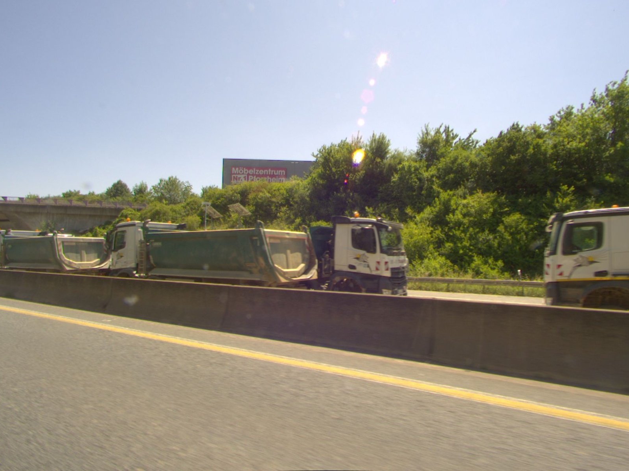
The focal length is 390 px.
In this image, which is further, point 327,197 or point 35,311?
point 327,197

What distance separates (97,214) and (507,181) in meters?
59.6

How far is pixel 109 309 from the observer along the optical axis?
9.40 meters

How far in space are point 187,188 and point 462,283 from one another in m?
67.3

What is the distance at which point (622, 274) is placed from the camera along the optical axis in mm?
9282

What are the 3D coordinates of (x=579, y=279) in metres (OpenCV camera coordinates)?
(6.87, 1.09, 9.81)

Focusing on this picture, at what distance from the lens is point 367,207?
126 feet

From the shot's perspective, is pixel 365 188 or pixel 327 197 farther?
pixel 327 197

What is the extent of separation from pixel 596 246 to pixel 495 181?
24158 millimetres

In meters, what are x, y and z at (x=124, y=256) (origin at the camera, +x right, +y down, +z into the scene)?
(-7.40, 0.81, 15.27)

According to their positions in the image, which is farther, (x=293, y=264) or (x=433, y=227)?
(x=433, y=227)

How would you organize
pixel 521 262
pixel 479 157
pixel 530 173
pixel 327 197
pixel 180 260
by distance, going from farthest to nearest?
pixel 327 197 → pixel 479 157 → pixel 530 173 → pixel 521 262 → pixel 180 260

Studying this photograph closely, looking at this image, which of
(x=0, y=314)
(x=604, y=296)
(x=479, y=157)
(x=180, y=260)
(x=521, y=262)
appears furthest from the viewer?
(x=479, y=157)

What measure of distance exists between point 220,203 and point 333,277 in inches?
1657

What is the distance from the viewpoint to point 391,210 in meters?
35.0

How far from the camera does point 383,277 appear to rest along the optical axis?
12369mm

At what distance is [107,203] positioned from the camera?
76805 millimetres

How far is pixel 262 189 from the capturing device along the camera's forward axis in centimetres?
4992

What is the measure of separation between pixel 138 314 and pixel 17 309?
3.48 m

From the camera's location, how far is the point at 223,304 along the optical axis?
7.54m

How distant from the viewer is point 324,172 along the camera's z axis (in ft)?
138

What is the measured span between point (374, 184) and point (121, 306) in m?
32.8

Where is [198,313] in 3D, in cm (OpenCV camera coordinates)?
(-234, 151, 785)
